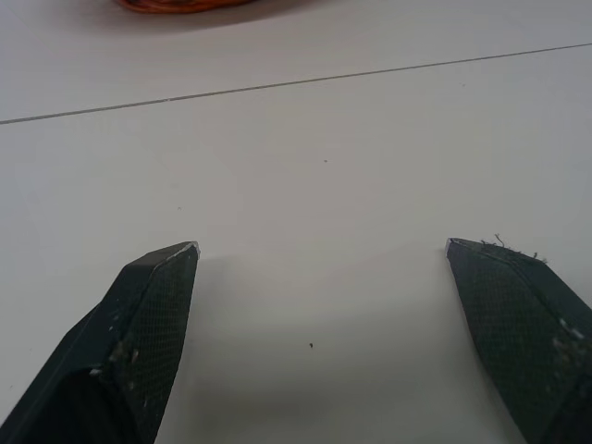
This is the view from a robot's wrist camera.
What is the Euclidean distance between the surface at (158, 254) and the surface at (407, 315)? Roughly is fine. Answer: About 3 inches, straight-line.
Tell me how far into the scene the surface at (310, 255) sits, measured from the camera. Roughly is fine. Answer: Estimated at 4 inches.
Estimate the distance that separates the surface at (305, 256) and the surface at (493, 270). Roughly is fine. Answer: Roughly 2 inches.
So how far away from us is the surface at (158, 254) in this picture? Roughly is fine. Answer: Its depth is about 3 inches.
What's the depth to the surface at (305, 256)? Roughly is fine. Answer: Approximately 4 inches.
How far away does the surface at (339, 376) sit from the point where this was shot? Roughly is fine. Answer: The surface at (339, 376) sits about 4 inches away.
